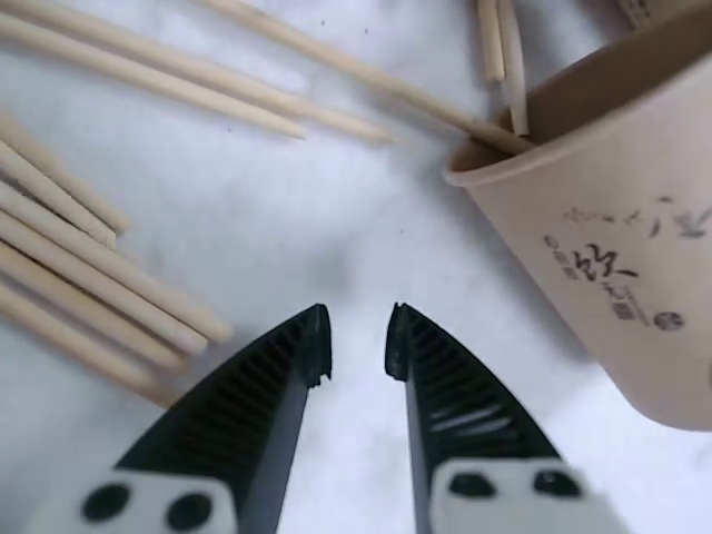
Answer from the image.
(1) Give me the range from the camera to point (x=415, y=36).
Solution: Approximately 6.5 inches
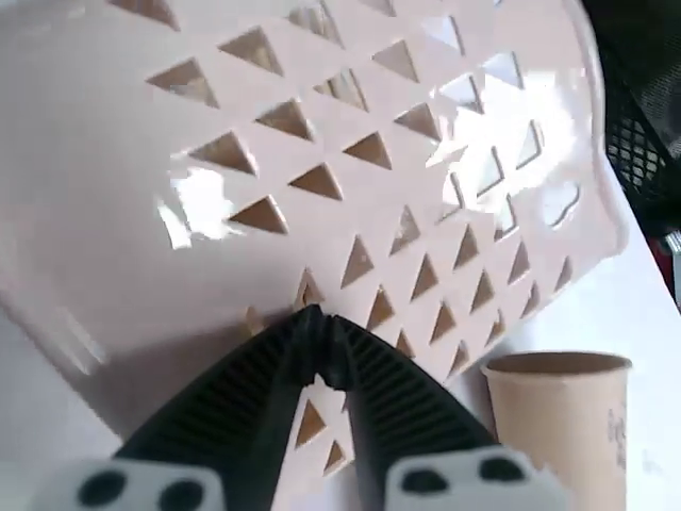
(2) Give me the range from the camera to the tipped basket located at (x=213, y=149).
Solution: Approximately 4.7 inches
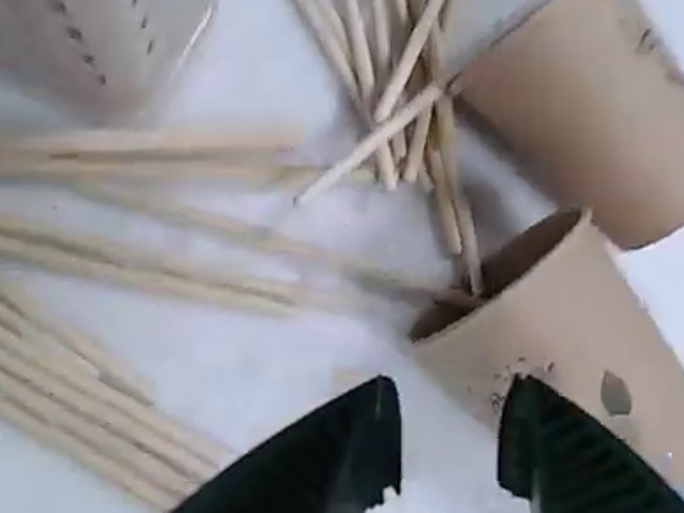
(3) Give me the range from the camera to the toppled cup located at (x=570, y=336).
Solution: Approximately 8.8 inches
